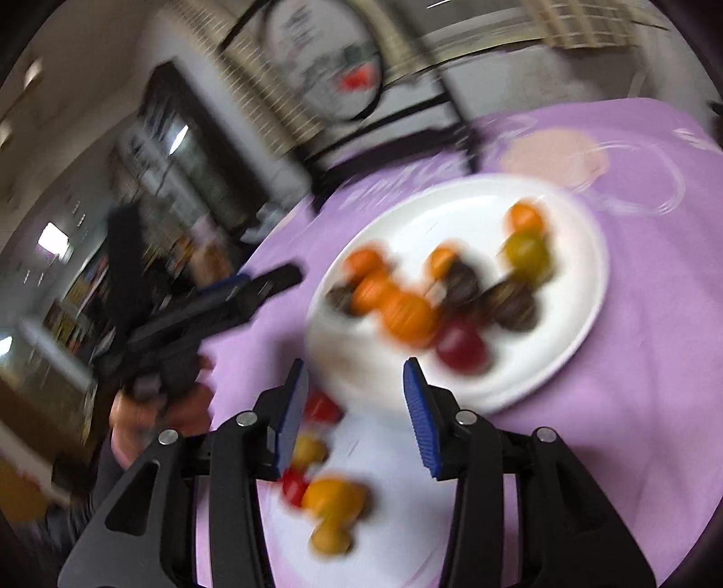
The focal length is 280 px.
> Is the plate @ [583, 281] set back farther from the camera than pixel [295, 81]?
No.
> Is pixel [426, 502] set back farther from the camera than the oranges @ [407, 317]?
No.
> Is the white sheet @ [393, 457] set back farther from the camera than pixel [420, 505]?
Yes.
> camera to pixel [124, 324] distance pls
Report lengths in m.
0.113 m.
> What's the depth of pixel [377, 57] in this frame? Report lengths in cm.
27.6 cm.
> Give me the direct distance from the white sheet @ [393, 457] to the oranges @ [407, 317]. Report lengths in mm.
94 mm.
